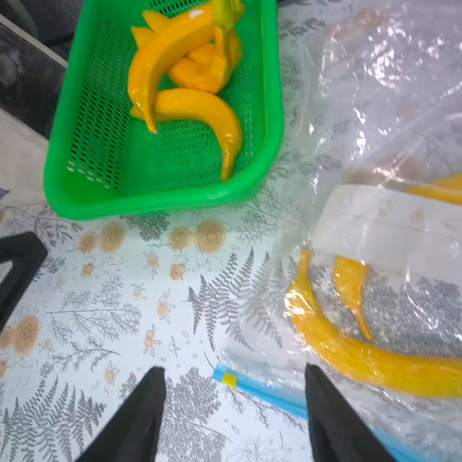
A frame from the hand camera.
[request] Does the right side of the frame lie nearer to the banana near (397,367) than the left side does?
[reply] Yes.
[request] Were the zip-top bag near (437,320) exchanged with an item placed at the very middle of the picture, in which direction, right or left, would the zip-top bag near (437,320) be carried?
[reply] Left.
